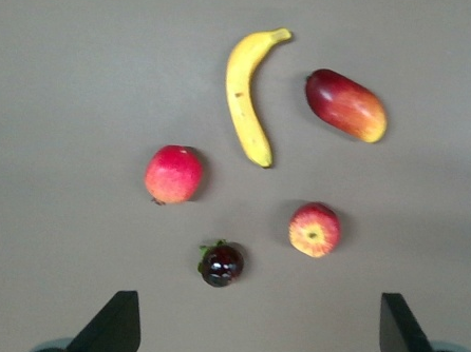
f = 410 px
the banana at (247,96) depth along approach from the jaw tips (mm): 398
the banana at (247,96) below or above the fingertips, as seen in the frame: above
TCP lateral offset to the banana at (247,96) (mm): left: 41
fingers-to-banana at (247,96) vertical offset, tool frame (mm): up: 113
